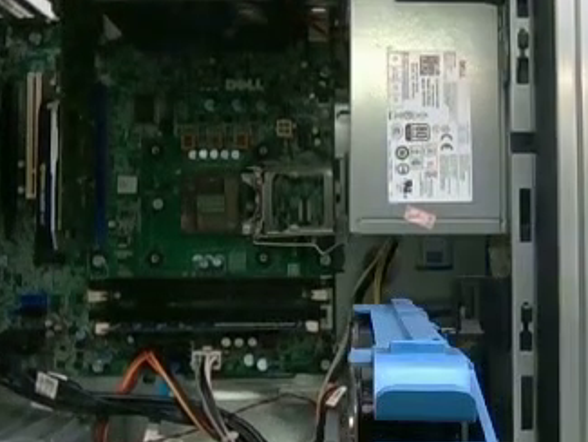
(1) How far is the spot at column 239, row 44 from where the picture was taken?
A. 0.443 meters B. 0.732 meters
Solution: A. 0.443 meters
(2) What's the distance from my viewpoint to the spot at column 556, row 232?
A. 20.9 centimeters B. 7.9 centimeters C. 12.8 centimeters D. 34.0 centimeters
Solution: D. 34.0 centimeters
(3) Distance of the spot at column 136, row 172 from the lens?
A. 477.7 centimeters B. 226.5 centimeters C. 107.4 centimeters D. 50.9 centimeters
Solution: D. 50.9 centimeters
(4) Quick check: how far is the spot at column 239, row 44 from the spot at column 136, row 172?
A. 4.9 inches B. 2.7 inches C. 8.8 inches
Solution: A. 4.9 inches
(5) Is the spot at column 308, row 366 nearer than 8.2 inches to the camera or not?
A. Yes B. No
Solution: B. No
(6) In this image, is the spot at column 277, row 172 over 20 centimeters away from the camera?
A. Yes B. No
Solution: A. Yes
